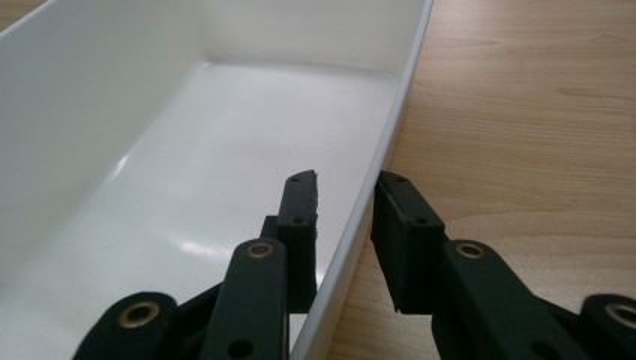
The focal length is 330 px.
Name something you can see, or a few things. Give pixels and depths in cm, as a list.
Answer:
- tray [188,135]: 23.7 cm

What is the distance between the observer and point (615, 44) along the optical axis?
229mm

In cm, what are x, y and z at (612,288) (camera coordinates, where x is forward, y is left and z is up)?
(14.2, -13.0, -4.8)

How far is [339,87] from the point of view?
0.245 m

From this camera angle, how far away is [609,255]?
5.91 inches

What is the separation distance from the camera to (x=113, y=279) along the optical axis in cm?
18.0

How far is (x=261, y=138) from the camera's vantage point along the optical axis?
22.6cm

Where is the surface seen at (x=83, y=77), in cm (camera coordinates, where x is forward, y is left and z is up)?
(20.0, 14.5, 6.3)

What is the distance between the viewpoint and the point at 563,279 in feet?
0.483

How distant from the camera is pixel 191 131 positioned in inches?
9.43

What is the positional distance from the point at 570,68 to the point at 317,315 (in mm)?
255

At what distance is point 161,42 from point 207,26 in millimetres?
43

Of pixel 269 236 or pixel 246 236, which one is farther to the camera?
pixel 246 236

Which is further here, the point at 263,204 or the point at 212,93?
the point at 212,93

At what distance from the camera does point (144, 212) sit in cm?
20.3

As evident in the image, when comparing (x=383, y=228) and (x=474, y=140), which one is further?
(x=474, y=140)

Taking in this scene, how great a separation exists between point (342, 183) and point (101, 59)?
0.174m

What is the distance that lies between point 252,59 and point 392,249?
240 millimetres
